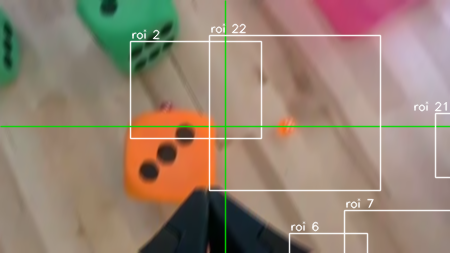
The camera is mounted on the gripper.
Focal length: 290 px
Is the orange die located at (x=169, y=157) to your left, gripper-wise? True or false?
true
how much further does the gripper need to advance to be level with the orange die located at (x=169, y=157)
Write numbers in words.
fourteen centimetres
